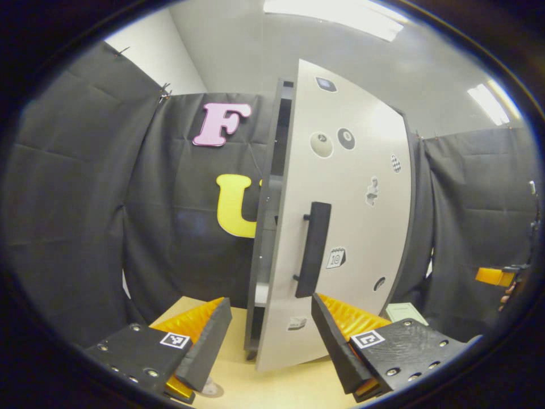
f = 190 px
The photo places point (420,187) at a depth of 824 millimetres.
Looking through the camera, point (159,303) is about 771 millimetres away.
Going straight from point (188,192) to point (167,299) covers 713 millimetres.
The estimated depth of point (167,299) from the camera is 785 millimetres.
The camera sees point (188,192) at a depth of 810 millimetres.
Point (228,218) appears at a camera distance of 817 millimetres.
Taking depth into account, point (418,218) and point (420,187) are 215 millimetres apart.
